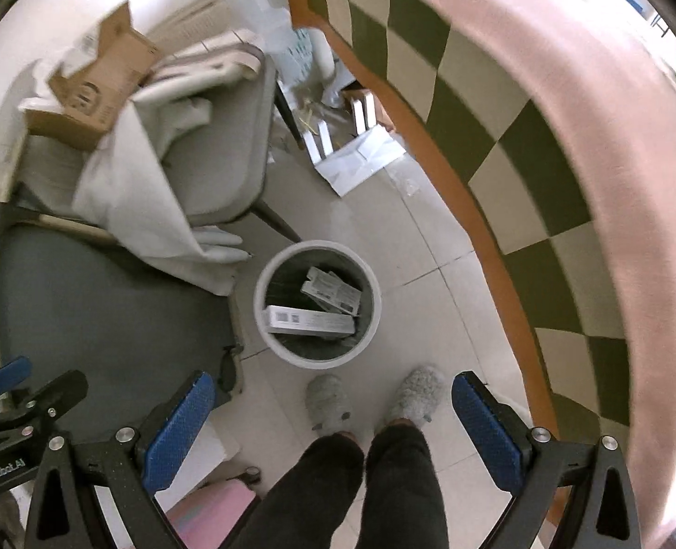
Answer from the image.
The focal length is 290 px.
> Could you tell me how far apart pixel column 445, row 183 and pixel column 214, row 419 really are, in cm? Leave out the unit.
84.2
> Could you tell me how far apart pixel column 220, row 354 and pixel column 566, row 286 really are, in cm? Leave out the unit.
77.0
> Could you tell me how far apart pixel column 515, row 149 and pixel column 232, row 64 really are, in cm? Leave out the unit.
43.1
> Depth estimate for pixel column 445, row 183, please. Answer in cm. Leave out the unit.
26.0
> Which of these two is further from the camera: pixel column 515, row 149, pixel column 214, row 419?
pixel column 214, row 419
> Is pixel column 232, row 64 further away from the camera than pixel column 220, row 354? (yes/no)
No.
